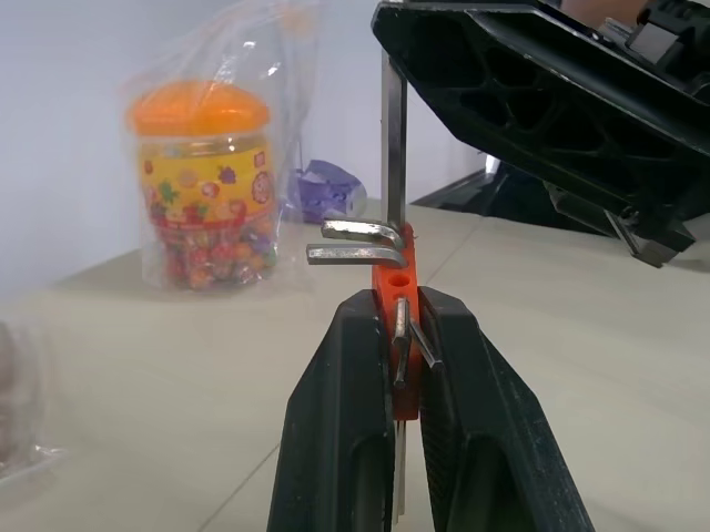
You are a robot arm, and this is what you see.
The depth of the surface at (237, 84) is 46.9 cm.
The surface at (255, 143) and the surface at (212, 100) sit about 5.6 cm from each other.
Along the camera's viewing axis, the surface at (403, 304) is 8.2 cm out.
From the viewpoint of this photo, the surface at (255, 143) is 43.8 cm away.
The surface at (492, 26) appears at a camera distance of 7.1 cm.
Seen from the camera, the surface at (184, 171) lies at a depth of 40.6 cm.
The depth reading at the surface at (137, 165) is 41.8 cm.
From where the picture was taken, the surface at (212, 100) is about 40.8 cm away.
